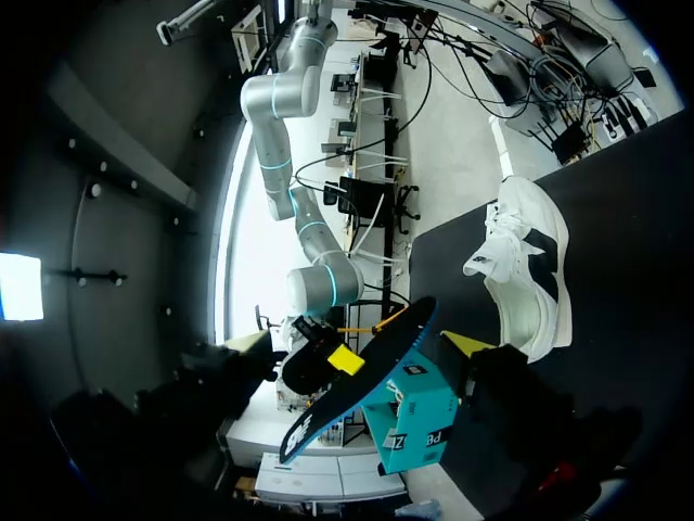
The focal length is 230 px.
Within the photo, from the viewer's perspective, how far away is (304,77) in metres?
0.388

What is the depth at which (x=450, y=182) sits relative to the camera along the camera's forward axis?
72.38 inches

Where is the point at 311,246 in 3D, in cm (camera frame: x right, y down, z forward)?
(-9.6, -2.0, 53.9)

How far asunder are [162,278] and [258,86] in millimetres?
3200

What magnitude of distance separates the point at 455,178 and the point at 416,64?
6.762 ft

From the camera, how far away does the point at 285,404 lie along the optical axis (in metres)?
3.065

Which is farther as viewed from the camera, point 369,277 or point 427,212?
point 369,277

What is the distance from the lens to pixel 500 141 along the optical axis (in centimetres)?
111.4

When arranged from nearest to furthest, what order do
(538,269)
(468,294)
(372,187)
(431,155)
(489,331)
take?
(538,269), (489,331), (468,294), (431,155), (372,187)

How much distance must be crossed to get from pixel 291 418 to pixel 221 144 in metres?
4.685

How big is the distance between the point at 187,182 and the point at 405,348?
3854 millimetres

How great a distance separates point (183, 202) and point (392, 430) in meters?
3.251

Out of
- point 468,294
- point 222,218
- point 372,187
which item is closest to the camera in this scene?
point 468,294

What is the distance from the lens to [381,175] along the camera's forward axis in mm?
3451

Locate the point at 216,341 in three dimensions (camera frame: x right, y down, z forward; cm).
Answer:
(-188.8, 119.4, 261.5)

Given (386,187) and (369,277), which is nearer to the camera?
(386,187)

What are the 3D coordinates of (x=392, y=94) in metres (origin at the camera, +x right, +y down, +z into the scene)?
(0.655, -2.626, 3.036)

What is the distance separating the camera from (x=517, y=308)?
26.3cm

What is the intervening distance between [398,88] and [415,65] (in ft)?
2.588

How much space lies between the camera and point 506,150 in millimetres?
1067

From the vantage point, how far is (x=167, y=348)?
2249 mm

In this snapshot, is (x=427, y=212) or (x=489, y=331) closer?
(x=489, y=331)

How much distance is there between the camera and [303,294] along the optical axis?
463 millimetres
